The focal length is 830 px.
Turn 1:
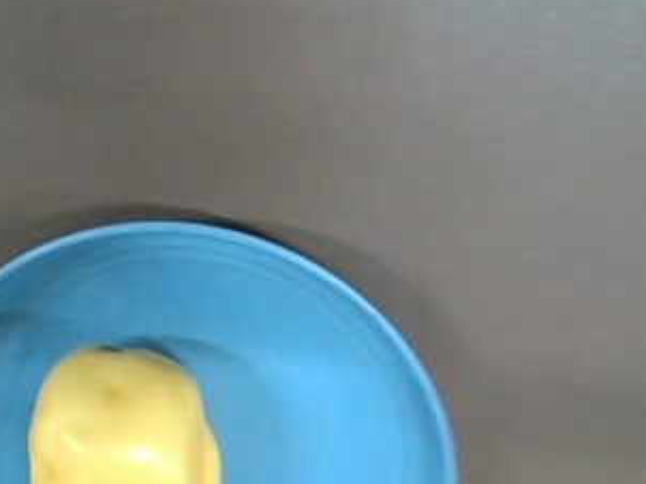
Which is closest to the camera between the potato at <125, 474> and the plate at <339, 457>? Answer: potato
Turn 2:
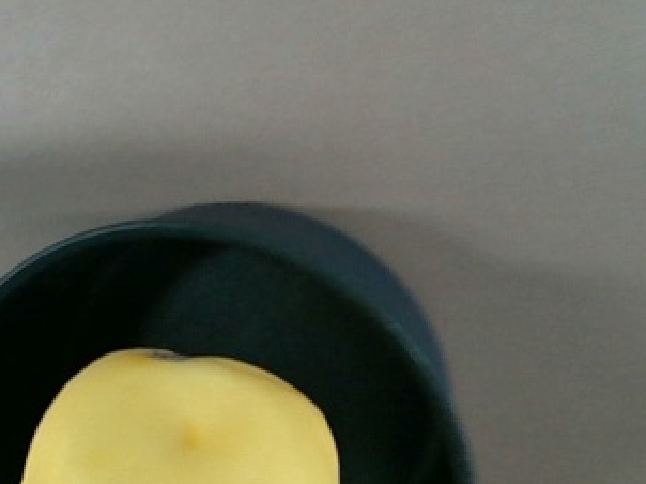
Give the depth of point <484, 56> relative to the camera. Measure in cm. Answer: 30
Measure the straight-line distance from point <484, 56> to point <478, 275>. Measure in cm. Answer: 8
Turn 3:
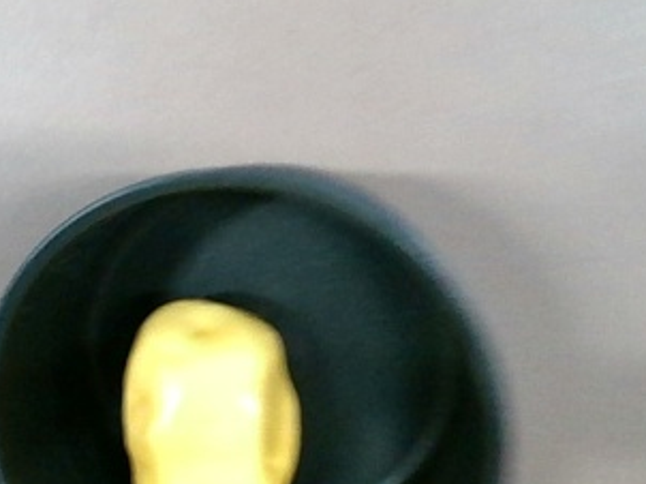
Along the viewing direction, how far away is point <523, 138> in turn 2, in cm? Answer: 30
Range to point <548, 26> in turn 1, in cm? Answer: 27
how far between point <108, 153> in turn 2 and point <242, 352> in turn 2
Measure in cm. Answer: 9
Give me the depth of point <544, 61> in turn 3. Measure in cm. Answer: 31
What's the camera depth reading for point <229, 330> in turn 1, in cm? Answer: 30
